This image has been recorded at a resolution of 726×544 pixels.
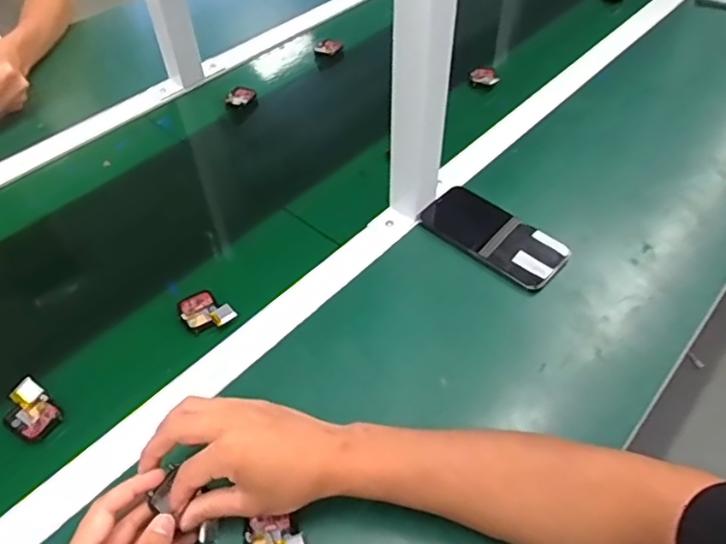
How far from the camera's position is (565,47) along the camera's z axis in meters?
1.125

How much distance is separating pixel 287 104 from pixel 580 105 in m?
0.383

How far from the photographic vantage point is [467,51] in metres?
1.451

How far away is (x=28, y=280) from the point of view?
1056mm

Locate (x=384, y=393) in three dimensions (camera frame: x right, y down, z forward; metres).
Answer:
(0.020, 0.110, 0.513)

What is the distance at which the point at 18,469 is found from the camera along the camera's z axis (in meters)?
0.472

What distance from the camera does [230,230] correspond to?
1.023 metres

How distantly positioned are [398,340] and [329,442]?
0.515 ft

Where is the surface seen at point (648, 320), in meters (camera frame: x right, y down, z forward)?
(0.280, 0.047, 0.557)

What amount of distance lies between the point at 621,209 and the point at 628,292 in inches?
5.04

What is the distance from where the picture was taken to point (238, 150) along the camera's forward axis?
0.824 metres

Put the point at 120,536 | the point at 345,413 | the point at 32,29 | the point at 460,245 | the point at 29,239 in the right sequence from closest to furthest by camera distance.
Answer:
the point at 120,536, the point at 345,413, the point at 460,245, the point at 32,29, the point at 29,239

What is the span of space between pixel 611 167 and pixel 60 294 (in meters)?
0.912

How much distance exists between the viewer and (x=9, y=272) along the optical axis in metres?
1.032

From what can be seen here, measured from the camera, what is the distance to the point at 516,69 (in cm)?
130.7

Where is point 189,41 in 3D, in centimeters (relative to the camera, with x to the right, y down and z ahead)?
(-23.9, -31.8, 78.3)

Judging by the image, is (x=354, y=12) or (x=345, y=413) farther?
(x=354, y=12)

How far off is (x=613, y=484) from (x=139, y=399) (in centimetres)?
40.1

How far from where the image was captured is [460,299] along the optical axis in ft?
1.837

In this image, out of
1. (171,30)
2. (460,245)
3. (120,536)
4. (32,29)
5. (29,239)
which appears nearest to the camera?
(120,536)

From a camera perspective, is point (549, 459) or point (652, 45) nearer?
point (549, 459)

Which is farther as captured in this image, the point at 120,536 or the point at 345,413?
the point at 345,413

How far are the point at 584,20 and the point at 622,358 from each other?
29.38 inches
